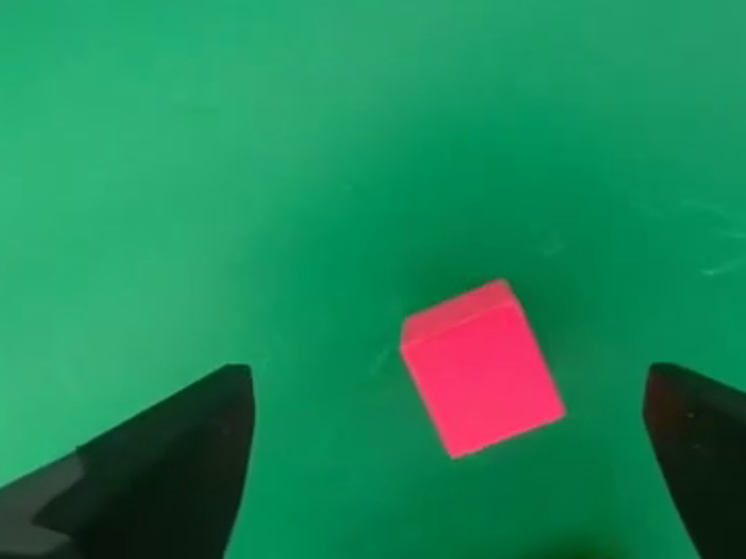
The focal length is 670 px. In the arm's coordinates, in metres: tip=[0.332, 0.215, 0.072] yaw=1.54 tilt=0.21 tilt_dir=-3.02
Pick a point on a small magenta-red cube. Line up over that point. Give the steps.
Small magenta-red cube: pixel (481, 368)
Where the gripper would land: (440, 333)
Error right in the picture ≈ 0.009 m
Error up in the picture ≈ -0.009 m
Picture right, in the arm's axes = (cos(yaw), sin(yaw)) = (cos(1.54), sin(1.54)) = (0.031, 1.000)
Picture up, in the arm's axes = (-sin(yaw), cos(yaw)) = (-1.000, 0.031)
Move = error right * picture right + error up * picture up = 0.009 * (0.031, 1.000) + (-0.009) * (-1.000, 0.031) = (0.009, 0.009) m
Target = tip + move = (0.332, 0.215) + (0.009, 0.009) = (0.341, 0.224) m
Distance to move = sqrt(0.009^2 + 0.009^2) = 0.013 m
Already lined up (within 0.02 m)? 0.013 < 0.02, so yes
